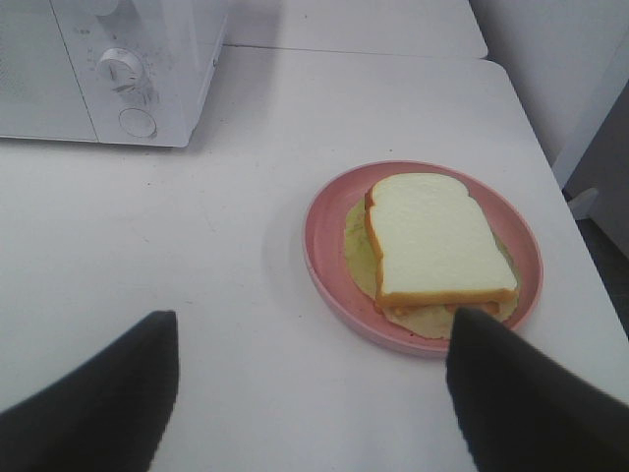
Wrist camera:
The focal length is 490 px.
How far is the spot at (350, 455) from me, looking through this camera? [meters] Close to 0.338 m.
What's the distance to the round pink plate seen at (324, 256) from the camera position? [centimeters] Estimated at 44.3 cm.
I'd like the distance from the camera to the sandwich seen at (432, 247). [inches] 16.2 in.
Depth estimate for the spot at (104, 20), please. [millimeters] I'd say 418 mm.
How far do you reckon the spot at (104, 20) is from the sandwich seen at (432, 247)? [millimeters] They're about 336 mm apart.
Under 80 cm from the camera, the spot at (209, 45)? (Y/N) Y
